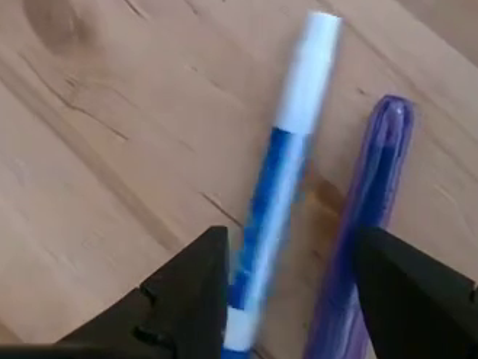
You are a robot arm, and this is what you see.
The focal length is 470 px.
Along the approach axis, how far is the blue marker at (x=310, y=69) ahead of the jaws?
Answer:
0.9 inches
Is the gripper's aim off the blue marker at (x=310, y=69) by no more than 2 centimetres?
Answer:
no
